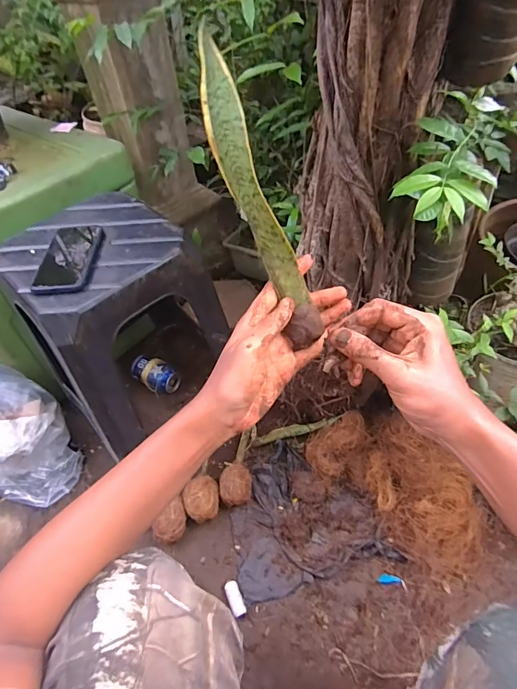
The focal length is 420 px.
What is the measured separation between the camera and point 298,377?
844 mm

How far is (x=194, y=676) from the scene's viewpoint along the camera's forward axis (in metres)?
0.311

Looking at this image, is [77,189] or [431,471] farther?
[77,189]

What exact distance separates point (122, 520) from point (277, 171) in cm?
89.6

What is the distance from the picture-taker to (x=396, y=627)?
70.2cm

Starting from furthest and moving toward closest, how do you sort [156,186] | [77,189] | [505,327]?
[156,186] > [77,189] > [505,327]

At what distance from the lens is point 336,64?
44.0cm

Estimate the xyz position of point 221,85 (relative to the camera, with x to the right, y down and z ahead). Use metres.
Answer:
(-0.029, -0.205, 0.333)

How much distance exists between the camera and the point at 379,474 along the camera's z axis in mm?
800

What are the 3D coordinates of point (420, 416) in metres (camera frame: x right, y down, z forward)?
(0.125, 0.055, 0.324)

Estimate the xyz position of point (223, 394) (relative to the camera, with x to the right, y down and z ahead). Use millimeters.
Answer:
(-29, 41, 343)

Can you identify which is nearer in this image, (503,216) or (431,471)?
(431,471)

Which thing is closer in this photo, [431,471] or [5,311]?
[431,471]

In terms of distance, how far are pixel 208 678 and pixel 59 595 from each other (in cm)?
13.0

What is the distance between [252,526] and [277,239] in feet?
2.083

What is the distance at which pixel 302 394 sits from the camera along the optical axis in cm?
86.8

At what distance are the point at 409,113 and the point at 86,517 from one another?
512 millimetres

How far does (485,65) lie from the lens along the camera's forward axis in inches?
17.86

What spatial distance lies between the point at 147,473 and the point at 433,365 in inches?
9.69

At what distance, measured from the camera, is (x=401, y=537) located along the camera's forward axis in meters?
0.764

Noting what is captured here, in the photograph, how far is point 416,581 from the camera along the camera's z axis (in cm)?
74.0

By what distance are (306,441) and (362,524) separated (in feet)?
0.613

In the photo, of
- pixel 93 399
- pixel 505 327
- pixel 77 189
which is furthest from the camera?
pixel 77 189
